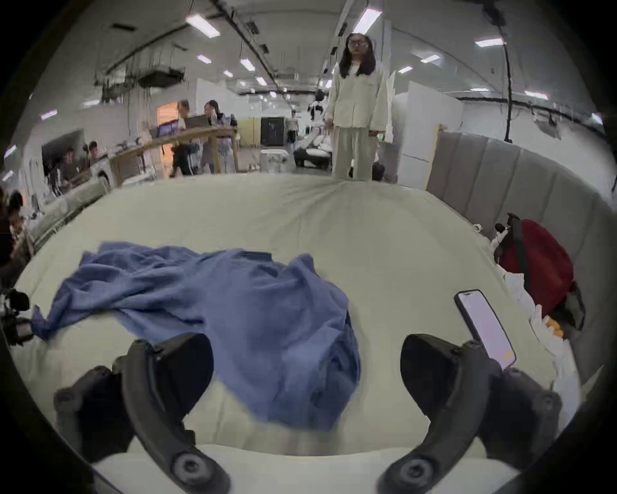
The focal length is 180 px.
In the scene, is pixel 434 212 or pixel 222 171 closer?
pixel 434 212

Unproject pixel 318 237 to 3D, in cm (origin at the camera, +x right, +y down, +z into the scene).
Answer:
(2.0, -1.9, 36.1)

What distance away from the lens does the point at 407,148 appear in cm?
221.9

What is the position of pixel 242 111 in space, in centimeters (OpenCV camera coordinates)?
(-268.1, -550.3, 577.1)

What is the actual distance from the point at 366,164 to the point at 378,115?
0.383m

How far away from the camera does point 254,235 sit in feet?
1.156

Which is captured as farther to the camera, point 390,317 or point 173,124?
point 173,124

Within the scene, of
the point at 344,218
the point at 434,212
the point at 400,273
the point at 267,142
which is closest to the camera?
the point at 400,273

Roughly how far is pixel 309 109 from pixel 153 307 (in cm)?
363.2

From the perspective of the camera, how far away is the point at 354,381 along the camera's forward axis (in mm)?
141

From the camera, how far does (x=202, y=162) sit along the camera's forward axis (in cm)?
187.6

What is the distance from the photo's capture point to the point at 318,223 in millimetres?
409

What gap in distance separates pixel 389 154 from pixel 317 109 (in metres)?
1.497

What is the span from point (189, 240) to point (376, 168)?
2.675m

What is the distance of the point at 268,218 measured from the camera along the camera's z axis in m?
0.415

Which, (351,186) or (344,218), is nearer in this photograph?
(344,218)

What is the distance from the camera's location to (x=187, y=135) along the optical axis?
1.224 metres

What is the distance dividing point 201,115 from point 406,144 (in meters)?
2.722

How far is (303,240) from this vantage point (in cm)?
34.9

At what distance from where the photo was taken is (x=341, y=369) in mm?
145

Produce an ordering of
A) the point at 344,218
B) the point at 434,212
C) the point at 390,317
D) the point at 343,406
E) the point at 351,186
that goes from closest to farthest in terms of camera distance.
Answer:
1. the point at 343,406
2. the point at 390,317
3. the point at 344,218
4. the point at 434,212
5. the point at 351,186

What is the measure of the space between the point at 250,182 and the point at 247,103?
25.300 ft

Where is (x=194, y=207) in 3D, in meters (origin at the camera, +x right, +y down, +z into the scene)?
(-0.331, -0.115, 0.457)
